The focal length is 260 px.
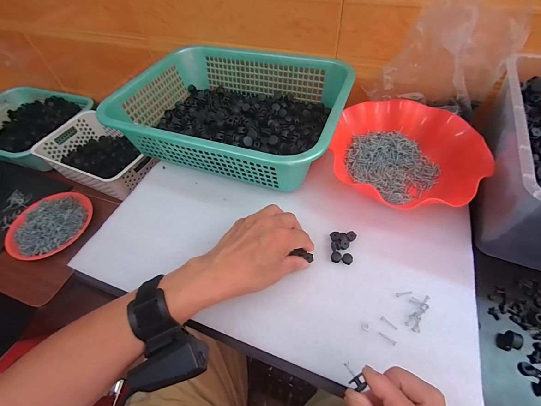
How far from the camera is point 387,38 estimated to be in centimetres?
44.4

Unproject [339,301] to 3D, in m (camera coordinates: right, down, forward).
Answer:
(0.086, 0.121, 0.326)

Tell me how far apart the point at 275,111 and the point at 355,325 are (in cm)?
39.0

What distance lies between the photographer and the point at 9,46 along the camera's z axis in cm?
101.3

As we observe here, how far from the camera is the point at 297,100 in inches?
21.70

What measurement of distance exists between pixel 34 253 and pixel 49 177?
0.29 m

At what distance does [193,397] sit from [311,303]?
9.67 inches

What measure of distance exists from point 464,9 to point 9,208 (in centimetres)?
106.2

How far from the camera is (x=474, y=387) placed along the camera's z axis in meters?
0.27

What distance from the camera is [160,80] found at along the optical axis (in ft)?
1.76

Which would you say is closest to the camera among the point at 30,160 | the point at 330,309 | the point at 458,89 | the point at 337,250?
the point at 330,309

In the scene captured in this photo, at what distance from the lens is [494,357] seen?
11.27 inches

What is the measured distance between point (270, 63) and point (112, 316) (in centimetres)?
50.8

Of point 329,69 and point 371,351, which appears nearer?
point 371,351

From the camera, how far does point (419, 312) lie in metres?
0.31

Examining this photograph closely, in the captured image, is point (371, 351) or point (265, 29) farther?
point (265, 29)

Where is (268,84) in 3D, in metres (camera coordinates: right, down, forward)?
(-0.005, -0.257, 0.573)

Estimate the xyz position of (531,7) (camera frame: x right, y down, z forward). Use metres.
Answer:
(0.351, -0.263, 0.355)

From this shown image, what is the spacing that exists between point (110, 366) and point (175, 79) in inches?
21.11

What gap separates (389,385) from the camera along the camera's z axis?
0.666ft

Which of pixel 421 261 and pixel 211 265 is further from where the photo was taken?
pixel 421 261

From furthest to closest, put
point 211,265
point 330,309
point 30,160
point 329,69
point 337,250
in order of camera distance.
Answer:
1. point 30,160
2. point 329,69
3. point 337,250
4. point 330,309
5. point 211,265

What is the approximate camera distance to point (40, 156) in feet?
2.42
